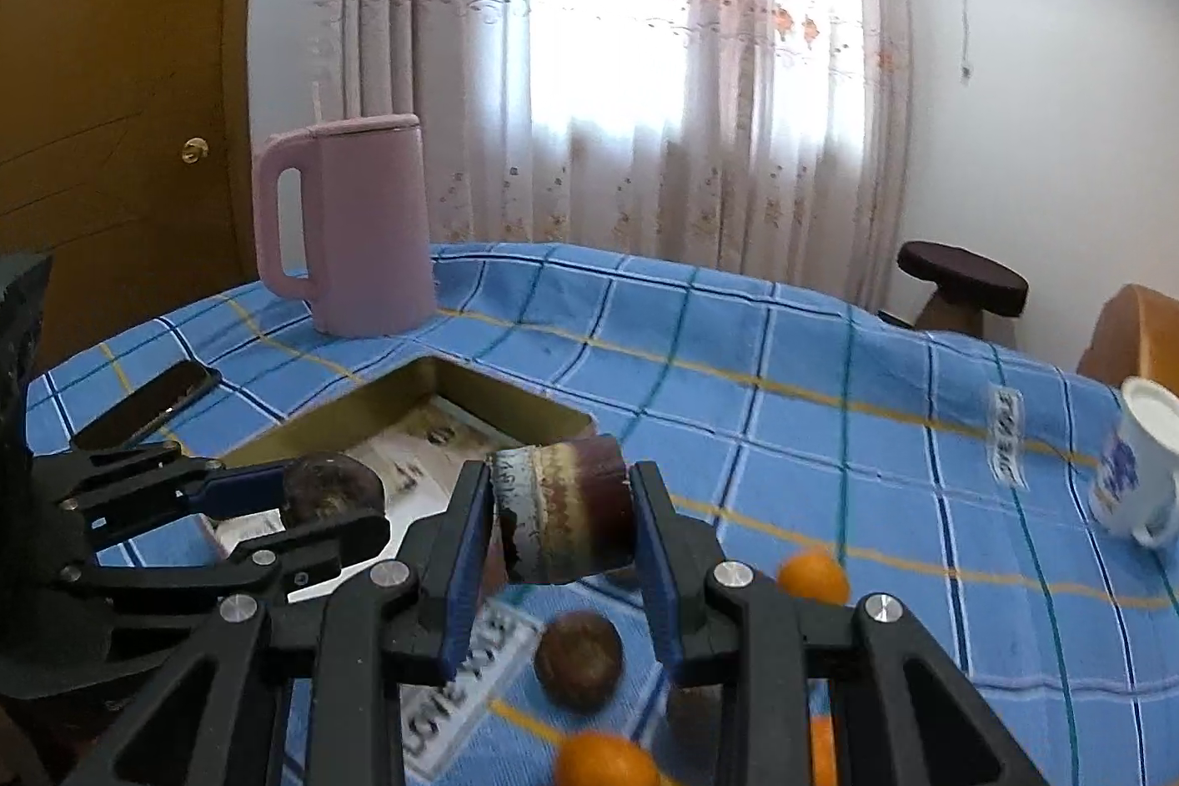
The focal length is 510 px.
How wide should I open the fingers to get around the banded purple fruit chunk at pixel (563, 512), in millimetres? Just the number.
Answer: 26
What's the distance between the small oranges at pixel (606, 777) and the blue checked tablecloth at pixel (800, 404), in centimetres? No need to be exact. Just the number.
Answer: 32
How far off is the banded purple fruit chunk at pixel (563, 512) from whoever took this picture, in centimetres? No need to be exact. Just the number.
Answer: 10
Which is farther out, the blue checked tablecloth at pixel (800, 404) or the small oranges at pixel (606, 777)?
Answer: blue checked tablecloth
